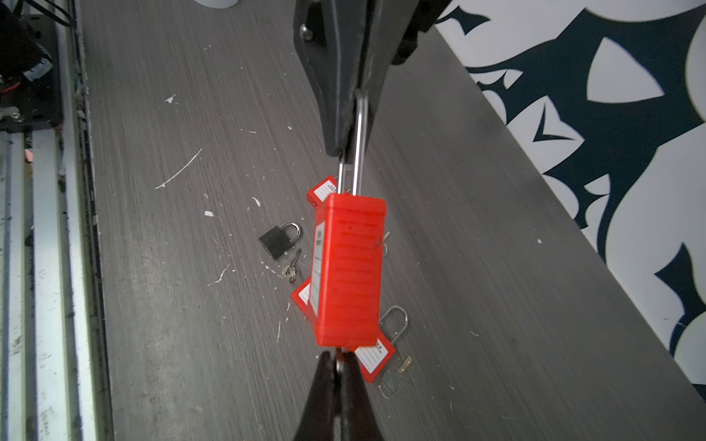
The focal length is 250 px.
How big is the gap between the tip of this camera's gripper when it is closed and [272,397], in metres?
0.215

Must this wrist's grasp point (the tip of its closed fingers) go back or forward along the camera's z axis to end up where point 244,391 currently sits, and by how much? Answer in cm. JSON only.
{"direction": "forward", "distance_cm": 16.2}

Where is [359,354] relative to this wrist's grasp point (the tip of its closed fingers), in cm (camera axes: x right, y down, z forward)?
(2.5, 8.6, 17.8)

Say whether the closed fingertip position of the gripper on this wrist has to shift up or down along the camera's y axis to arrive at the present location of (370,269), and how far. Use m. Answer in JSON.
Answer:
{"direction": "up", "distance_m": 0.036}

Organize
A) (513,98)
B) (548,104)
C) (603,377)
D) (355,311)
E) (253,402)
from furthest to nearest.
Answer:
(513,98) → (548,104) → (603,377) → (253,402) → (355,311)

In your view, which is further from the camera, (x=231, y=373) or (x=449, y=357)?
(x=449, y=357)

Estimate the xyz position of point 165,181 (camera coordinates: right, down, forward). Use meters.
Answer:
(-0.225, -0.050, 0.325)

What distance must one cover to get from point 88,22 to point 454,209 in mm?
658

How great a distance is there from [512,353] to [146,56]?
0.685 m

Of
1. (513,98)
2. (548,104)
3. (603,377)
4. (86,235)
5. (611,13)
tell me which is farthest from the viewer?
(513,98)

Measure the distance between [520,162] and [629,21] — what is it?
0.718 feet

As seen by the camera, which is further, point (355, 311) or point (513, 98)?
point (513, 98)

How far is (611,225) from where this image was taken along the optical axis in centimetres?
43.7

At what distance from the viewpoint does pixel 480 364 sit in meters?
0.318

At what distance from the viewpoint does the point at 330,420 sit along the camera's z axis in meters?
0.063

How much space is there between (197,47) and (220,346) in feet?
1.489

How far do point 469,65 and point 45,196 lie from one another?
2.575 feet

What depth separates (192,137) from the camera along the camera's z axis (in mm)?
358

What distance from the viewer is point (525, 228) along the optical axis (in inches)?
16.77

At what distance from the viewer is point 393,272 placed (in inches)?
13.44

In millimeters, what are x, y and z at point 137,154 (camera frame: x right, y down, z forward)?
(-266, -85, 331)

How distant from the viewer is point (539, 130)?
0.497 meters

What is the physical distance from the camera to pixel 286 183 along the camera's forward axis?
0.361m

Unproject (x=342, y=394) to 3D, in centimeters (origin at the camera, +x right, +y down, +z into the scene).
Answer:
(0.2, 4.9, 7.5)

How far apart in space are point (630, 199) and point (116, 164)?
30.59 inches

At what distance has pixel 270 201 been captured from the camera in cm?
34.5

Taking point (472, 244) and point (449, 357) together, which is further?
point (472, 244)
